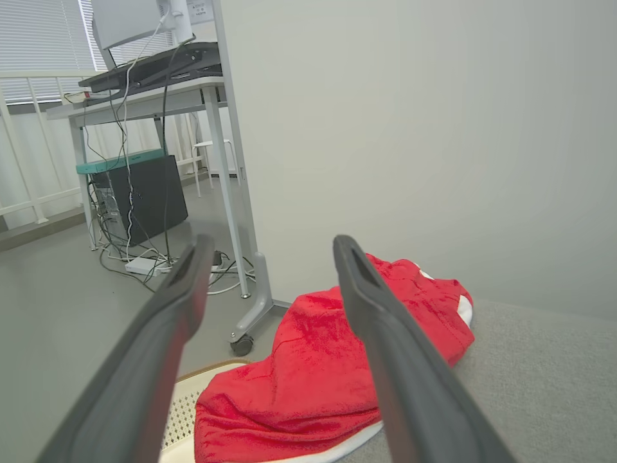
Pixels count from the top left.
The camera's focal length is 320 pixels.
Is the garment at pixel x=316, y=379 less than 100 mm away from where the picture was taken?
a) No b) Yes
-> a)
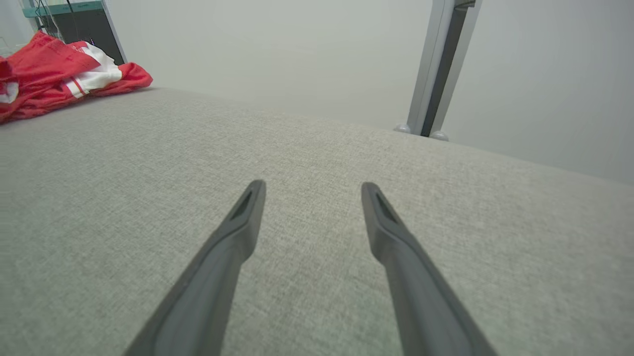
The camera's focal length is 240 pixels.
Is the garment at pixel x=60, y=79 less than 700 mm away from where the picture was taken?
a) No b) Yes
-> b)
